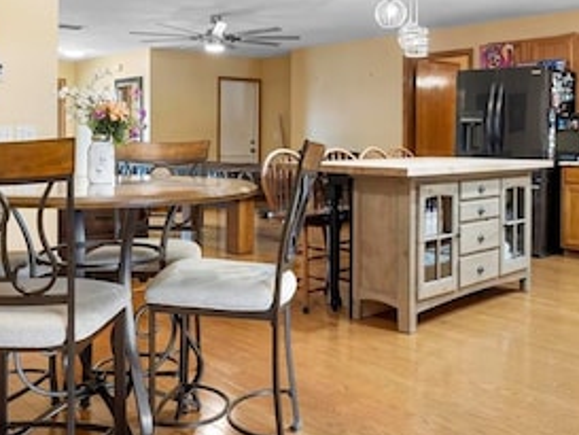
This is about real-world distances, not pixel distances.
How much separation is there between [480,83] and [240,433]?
486 centimetres

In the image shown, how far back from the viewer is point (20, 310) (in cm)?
166

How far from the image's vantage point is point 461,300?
14.0 feet

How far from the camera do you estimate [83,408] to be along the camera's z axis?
2500 millimetres

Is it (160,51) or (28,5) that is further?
(160,51)

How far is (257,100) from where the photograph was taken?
32.6 ft

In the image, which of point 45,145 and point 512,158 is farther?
point 512,158

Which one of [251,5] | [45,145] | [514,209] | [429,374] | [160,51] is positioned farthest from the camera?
[160,51]

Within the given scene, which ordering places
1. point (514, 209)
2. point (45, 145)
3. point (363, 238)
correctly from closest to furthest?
point (45, 145) < point (363, 238) < point (514, 209)

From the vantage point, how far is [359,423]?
2.45m

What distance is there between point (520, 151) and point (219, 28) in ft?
10.3

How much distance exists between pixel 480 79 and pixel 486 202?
2.61 m

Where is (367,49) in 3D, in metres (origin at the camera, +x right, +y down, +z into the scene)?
(1.00, -2.18, 8.06)

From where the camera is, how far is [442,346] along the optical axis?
3.34 metres

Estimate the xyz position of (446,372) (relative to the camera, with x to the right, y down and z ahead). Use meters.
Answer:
(0.70, 0.68, 2.99)

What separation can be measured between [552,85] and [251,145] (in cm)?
510

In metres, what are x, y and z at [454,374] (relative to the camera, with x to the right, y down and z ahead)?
(0.73, 0.69, 2.97)

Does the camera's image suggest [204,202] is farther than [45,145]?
Yes

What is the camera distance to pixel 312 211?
4420mm

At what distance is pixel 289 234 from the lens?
2.03 metres

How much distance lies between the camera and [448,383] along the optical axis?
113 inches

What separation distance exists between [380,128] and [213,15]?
2655 mm

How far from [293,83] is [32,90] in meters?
5.83
